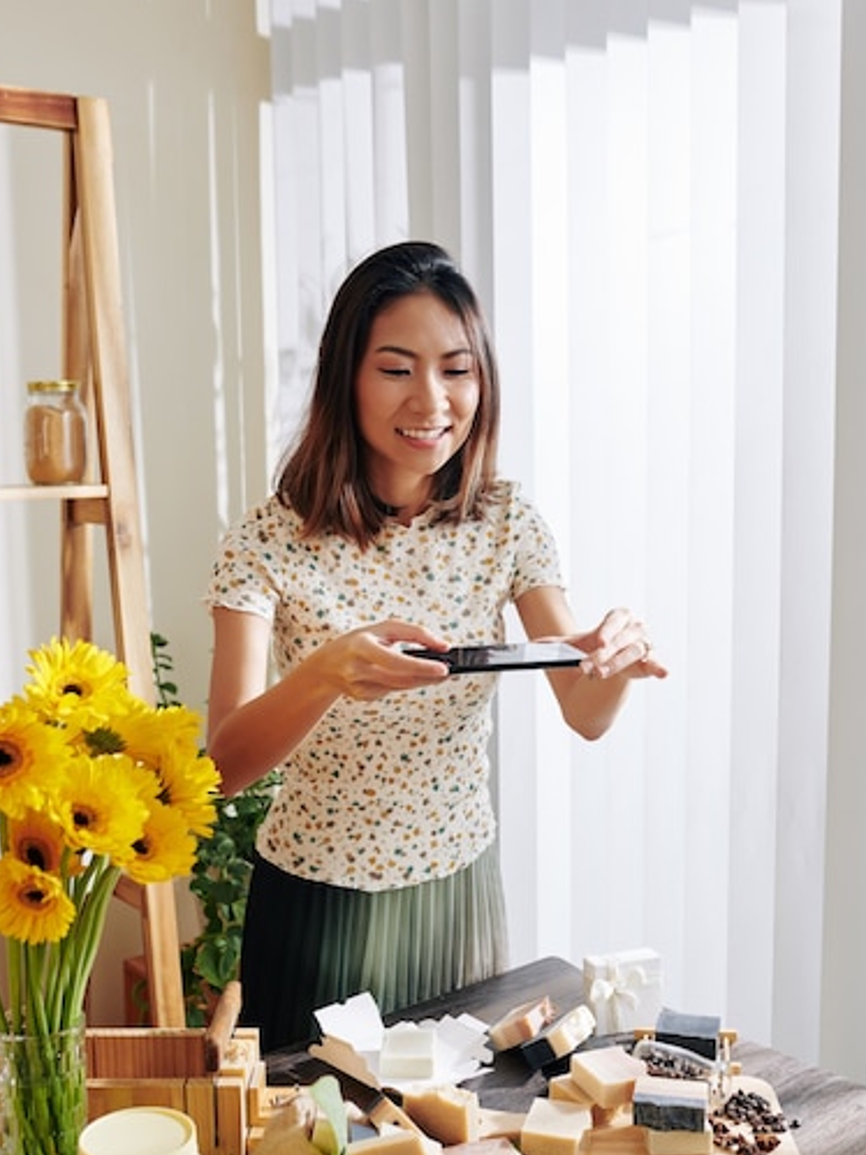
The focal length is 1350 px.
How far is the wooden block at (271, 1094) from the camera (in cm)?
125.4
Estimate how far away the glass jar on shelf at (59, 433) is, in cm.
247.7
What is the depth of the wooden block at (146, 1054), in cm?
119.8
